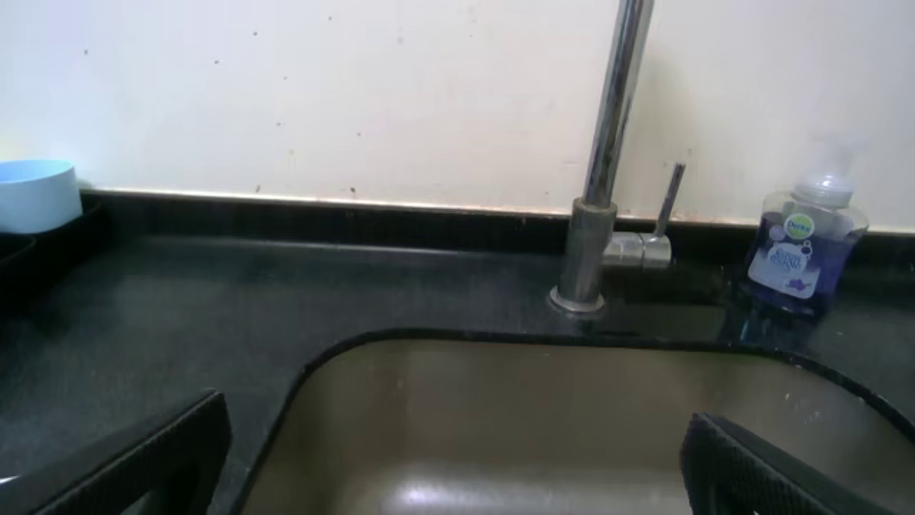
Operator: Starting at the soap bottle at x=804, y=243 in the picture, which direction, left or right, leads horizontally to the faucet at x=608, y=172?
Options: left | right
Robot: left
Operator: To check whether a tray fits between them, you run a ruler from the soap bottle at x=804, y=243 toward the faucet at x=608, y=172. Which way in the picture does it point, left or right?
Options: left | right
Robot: left
